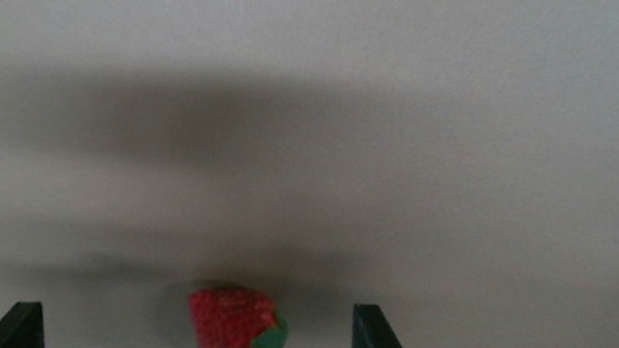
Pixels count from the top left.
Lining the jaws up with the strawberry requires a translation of 1.4 centimetres to the right and 1.3 centimetres down.
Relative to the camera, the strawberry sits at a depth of 18.3 centimetres.
